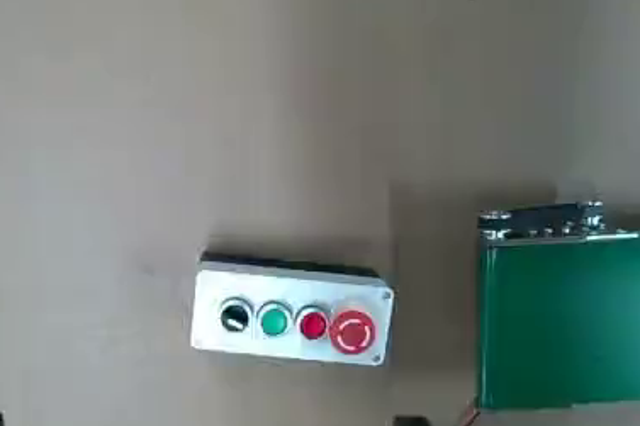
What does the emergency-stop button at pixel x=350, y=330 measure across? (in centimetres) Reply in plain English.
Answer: Around 4 cm, I'd say.
